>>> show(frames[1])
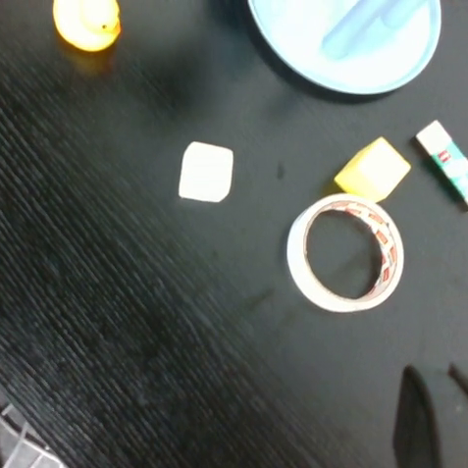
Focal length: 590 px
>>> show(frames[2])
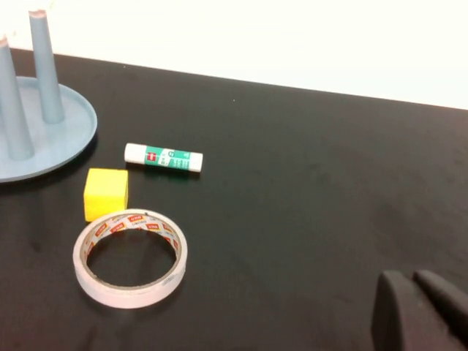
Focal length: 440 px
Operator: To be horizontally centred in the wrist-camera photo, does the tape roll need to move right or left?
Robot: Right
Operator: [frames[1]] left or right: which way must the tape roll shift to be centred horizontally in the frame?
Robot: Left
